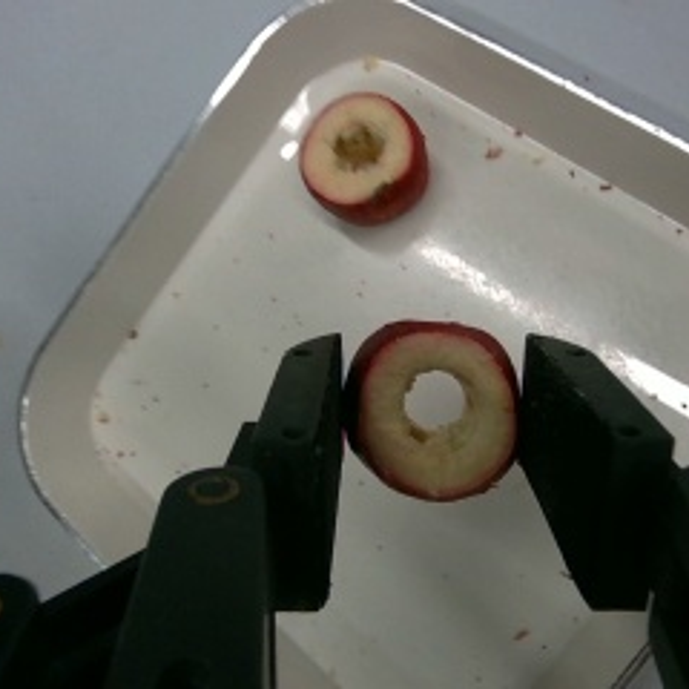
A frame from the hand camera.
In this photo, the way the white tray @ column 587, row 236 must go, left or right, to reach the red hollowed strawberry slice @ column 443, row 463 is left.
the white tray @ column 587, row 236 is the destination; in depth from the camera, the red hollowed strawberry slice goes farther
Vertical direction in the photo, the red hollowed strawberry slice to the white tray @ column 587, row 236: up.
